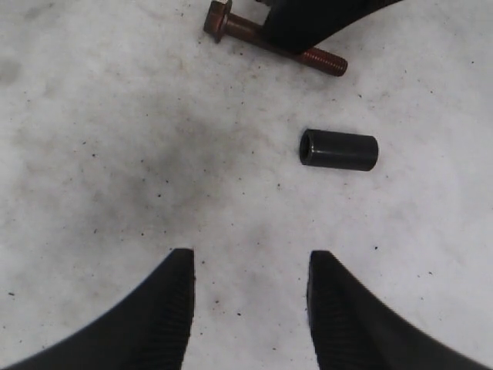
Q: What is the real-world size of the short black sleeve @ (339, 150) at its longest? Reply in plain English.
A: The longest side of the short black sleeve @ (339, 150) is approximately 37 millimetres.
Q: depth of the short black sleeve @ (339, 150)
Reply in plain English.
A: Looking through the camera, the short black sleeve @ (339, 150) is about 177 millimetres away.
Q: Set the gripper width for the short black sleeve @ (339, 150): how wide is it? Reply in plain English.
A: Side to side, the width of the short black sleeve @ (339, 150) is about 17 millimetres.
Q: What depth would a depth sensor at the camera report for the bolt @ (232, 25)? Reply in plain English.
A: The camera sees the bolt @ (232, 25) at a depth of 178 millimetres.
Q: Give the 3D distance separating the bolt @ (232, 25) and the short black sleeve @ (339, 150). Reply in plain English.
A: From the bolt @ (232, 25) to the short black sleeve @ (339, 150) it is 76 millimetres.
